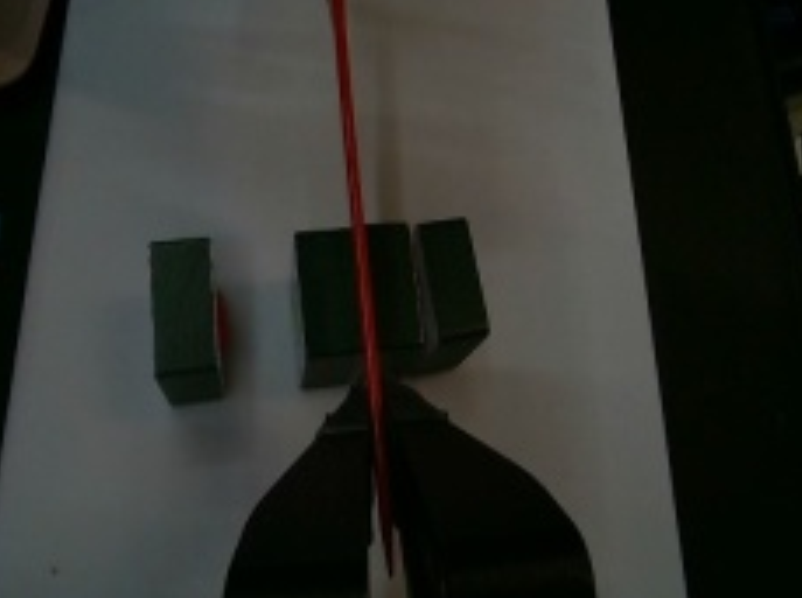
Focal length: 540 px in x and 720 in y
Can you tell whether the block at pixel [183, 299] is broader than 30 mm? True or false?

False

